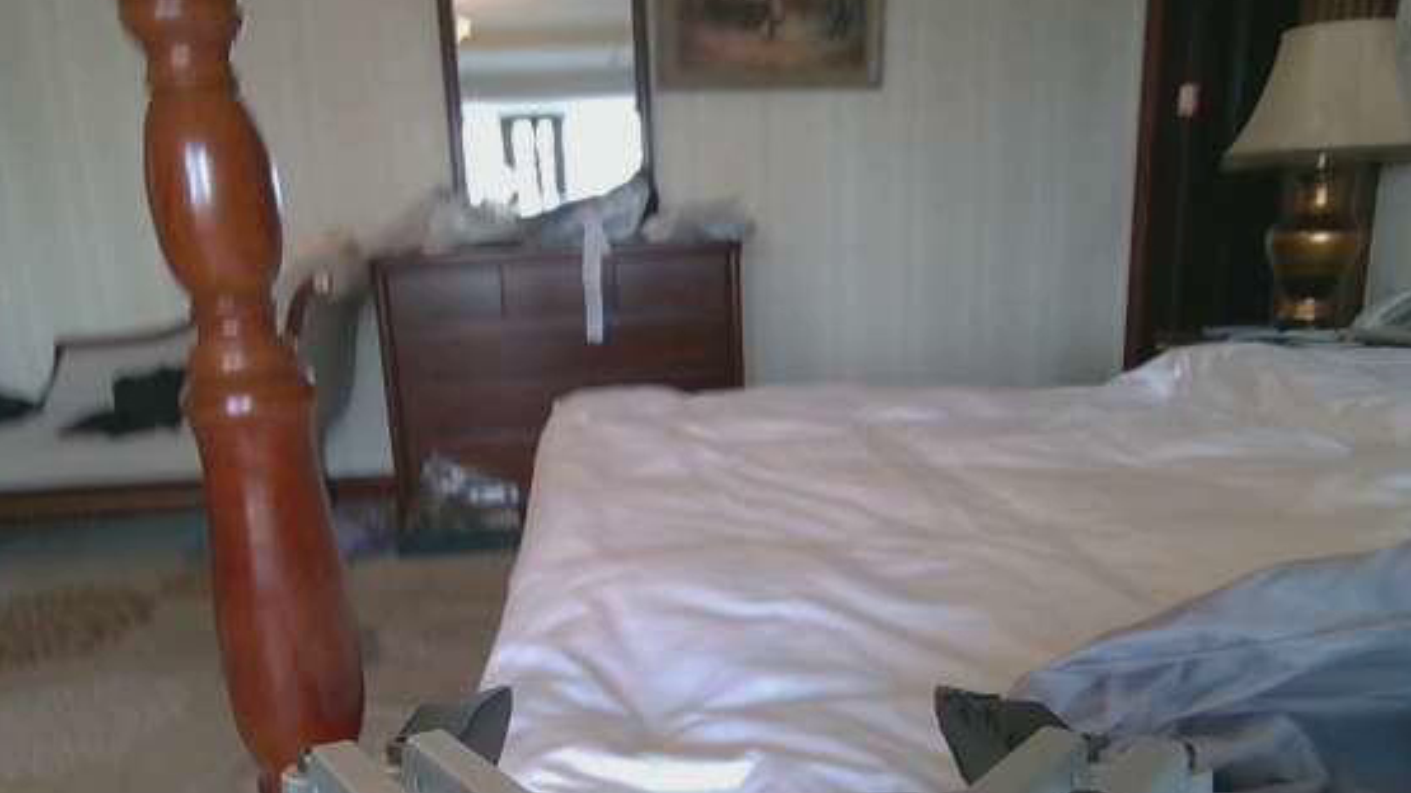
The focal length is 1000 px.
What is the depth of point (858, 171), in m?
3.681
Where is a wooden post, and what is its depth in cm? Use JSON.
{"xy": [288, 634], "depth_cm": 70.6}
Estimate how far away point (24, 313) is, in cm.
355.4
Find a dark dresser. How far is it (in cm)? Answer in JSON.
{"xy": [486, 341], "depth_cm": 321.4}
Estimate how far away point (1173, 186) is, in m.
3.648
